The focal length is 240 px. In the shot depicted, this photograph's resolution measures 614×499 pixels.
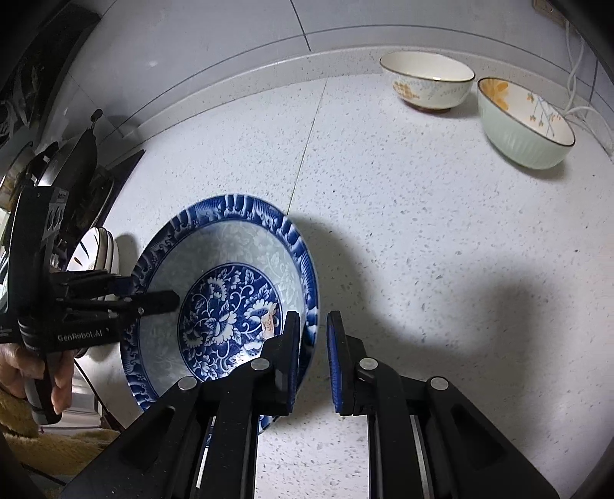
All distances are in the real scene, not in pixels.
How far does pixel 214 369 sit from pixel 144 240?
0.731ft

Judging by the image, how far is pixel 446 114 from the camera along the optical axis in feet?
0.70

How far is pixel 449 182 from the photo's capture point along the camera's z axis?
0.574 feet

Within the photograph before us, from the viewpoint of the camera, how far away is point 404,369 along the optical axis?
12.9cm

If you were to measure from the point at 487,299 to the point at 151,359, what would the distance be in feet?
0.81

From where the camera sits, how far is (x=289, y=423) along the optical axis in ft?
0.43

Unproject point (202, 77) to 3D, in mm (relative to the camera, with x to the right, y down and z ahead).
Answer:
(-194, -331, 305)

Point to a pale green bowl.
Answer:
(526, 123)

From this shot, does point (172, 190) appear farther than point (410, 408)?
Yes

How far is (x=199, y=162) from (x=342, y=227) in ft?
0.81

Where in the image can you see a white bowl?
[428, 80]

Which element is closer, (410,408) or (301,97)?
(410,408)

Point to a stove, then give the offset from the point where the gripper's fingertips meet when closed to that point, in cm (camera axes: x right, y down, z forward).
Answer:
(125, 171), offset (-43.9, -24.3, 28.2)

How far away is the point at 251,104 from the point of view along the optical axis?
34.1 cm

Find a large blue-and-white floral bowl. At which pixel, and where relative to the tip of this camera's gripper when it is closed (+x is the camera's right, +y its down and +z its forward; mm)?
[226, 291], offset (-58, -13, 27)

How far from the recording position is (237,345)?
0.14 meters

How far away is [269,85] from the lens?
311mm

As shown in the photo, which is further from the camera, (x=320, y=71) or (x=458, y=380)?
(x=320, y=71)

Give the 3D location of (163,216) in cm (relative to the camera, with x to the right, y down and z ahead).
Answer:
(-19.4, -5.5, 26.9)

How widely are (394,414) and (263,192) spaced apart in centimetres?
21.7

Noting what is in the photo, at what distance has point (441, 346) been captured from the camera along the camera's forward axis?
128 mm
